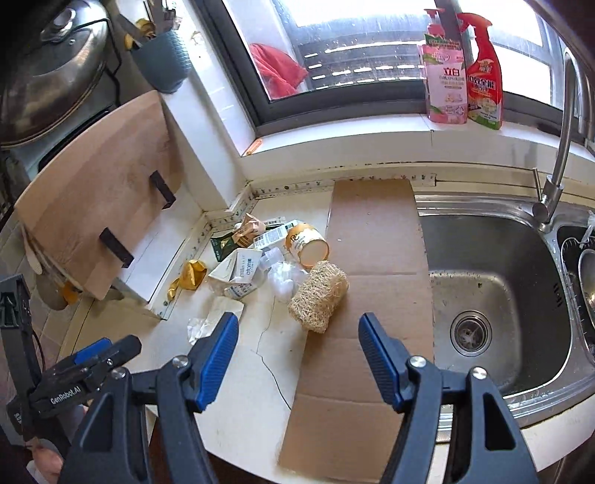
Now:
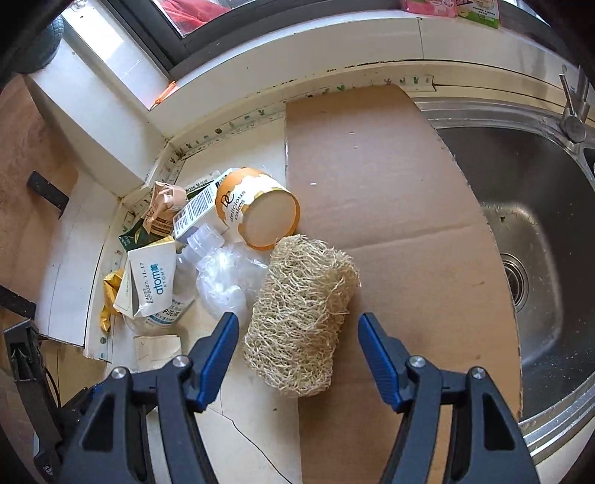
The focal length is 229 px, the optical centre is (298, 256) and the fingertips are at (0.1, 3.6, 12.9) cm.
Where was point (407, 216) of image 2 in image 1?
[383, 264]
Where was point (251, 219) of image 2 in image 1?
[305, 251]
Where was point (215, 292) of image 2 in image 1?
[279, 280]
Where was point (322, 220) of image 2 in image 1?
[340, 259]
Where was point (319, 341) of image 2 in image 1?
[325, 305]
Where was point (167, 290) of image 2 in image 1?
[251, 273]
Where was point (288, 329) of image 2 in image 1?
[313, 295]
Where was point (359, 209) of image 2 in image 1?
[360, 256]
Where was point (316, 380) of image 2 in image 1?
[319, 323]
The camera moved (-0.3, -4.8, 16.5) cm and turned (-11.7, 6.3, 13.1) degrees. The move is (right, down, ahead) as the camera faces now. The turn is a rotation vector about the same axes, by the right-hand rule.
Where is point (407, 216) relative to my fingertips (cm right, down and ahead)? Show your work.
In image 1: (383, 264)
Lens distortion: small
Corrected for the turn = (383, 264) rotated by (11.7, -6.3, -13.1) degrees = (351, 201)
Shift in x = 351 - 407 = -56 px
Pixels from centre = 351 - 298 = 53 px
Depth = (focal length × move right - pixels from centre × move ahead) / shift = (229 × (-0.3) - 53 × 16.5) / (-56) = (-68.7 - 874.5) / (-56) = -943.2 / (-56) = 16.8 cm
Right of the camera ≈ 8.8 cm
Down from the camera ≈ -3.2 cm
Offset = (right, down, depth) - fingertips = (8.8, -3.2, 16.8) - (0.1, 3.6, 12.9) = (8.7, -6.8, 3.9) cm
Between the fingers? no
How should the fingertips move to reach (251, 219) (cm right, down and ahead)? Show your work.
In image 1: (305, 251)
Lens distortion: small
Corrected for the turn = (305, 251) rotated by (11.7, -6.3, -13.1) degrees = (273, 205)
Shift in x = 273 - 251 = 22 px
Pixels from centre = 273 - 298 = -25 px
Depth = (focal length × move right - pixels from centre × move ahead) / shift = (229 × (-0.3) - (-25) × 16.5) / 22 = (-68.7 - (-412.5)) / 22 = 343.8 / 22 = 15.6 cm
Right of the camera = (x - centre x) × depth / focal length = (251 - 298) × 15.6 / 229 = -3.2 cm
Down from the camera = (y - centre y) × depth / focal length = (219 - 256) × 15.6 / 229 = -2.5 cm
Offset = (right, down, depth) - fingertips = (-3.2, -2.5, 15.6) - (0.1, 3.6, 12.9) = (-3.3, -6.1, 2.7) cm
Between the fingers? no
